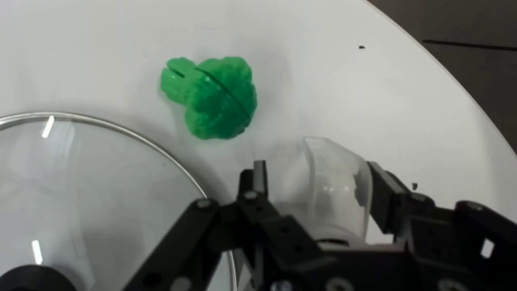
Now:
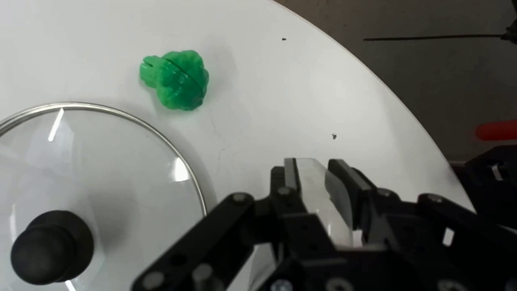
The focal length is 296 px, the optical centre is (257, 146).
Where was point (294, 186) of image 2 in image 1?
on the gripper
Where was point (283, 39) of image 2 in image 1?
[361, 46]
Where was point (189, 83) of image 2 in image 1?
[234, 109]
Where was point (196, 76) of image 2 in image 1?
[243, 99]
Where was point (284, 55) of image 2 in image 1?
[358, 69]
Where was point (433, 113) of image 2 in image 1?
hidden
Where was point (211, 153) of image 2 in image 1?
hidden
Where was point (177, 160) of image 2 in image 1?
hidden
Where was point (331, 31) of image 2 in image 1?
hidden
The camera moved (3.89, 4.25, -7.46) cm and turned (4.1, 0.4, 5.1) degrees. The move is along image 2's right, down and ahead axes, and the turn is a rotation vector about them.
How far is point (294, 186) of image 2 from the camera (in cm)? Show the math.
Match in image 1: it moves with the camera, so can't triangulate
Estimated depth ≈ 13.3 cm
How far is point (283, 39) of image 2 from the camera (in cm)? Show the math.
Match in image 1: (361, 46)
Lens distortion: small
Without the rotation = (361, 46) rotated by (-4.1, -0.4, -5.1) degrees = (348, 61)
Parallax in x = 348 − 283 = 65 px
Pixels from centre = 348 − 257 = 91 px
Depth = (focal length × move right − pixels from centre × move ahead) ÷ parallax = (296 × 3.89 − 91 × (-7.46)) ÷ 65 = (1151.44 − (-678.86)) ÷ 65 = 1830.3 ÷ 65 = 28.2 cm
